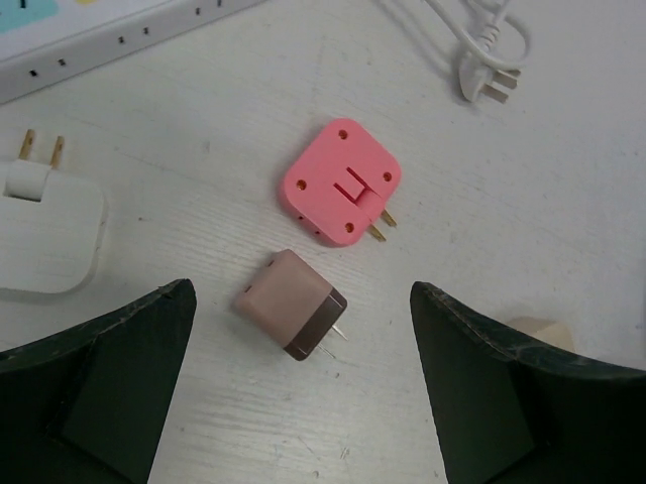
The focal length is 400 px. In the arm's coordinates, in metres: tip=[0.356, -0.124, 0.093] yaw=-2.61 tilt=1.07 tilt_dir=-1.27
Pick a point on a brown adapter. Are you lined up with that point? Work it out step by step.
Brown adapter: at (288, 299)
Spot straight below the gripper: (267, 292)
Offset right in the image ≈ 0.011 m
Offset up in the image ≈ -0.003 m
Image right, in the arm's axes = (cos(yaw), sin(yaw)) = (cos(-2.61), sin(-2.61)) = (-0.862, -0.507)
Image up, in the arm's axes = (-sin(yaw), cos(yaw)) = (0.507, -0.862)
Move = offset right × image right + offset up × image up = 0.011 × (-0.862, -0.507) + (-0.003) × (0.507, -0.862) = (-0.011, -0.003) m
Goal = tip + move = (0.356, -0.124) + (-0.011, -0.003) = (0.345, -0.127) m
Length of the move = √((-0.011)² + (-0.003)²) = 0.011 m
Lined up (within 0.02 m)? 0.011 < 0.02, so yes
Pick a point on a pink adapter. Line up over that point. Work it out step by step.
Pink adapter: at (337, 189)
Spot straight below the gripper: (267, 292)
Offset right in the image ≈ 0.043 m
Offset up in the image ≈ 0.059 m
Image right, in the arm's axes = (cos(yaw), sin(yaw)) = (cos(-2.61), sin(-2.61)) = (-0.862, -0.507)
Image up, in the arm's axes = (-sin(yaw), cos(yaw)) = (0.507, -0.862)
Move = offset right × image right + offset up × image up = 0.043 × (-0.862, -0.507) + 0.059 × (0.507, -0.862) = (-0.007, -0.073) m
Goal = tip + move = (0.356, -0.124) + (-0.007, -0.073) = (0.349, -0.197) m
Length of the move = √((-0.007)² + (-0.073)²) = 0.073 m
Already lined up (within 0.02 m)? 0.073 ≥ 0.02, so no
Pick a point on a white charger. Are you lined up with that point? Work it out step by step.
White charger: at (52, 211)
Spot straight below the gripper: (267, 292)
Offset right in the image ≈ -0.096 m
Offset up in the image ≈ 0.036 m
Image right, in the arm's axes = (cos(yaw), sin(yaw)) = (cos(-2.61), sin(-2.61)) = (-0.862, -0.507)
Image up, in the arm's axes = (-sin(yaw), cos(yaw)) = (0.507, -0.862)
Move = offset right × image right + offset up × image up = -0.096 × (-0.862, -0.507) + 0.036 × (0.507, -0.862) = (0.101, 0.018) m
Goal = tip + move = (0.356, -0.124) + (0.101, 0.018) = (0.457, -0.106) m
Length of the move = √(0.101² + 0.018²) = 0.103 m
Lined up (within 0.02 m)? 0.103 ≥ 0.02, so no
